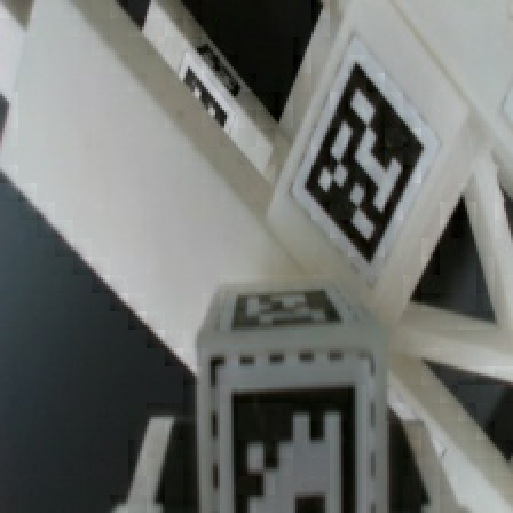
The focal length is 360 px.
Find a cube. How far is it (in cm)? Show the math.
Pixel: (291, 385)
Opposite edges: (198, 397), (383, 397)
Size in the image = 383 − 198 = 185 px
Real size ≈ 2.9 cm
Depth = focal length × real size / size in the image = 360 × 2.9 / 185 = 5.6 cm
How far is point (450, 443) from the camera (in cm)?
9.1
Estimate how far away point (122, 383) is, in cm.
20.8
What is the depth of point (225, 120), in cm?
14.5
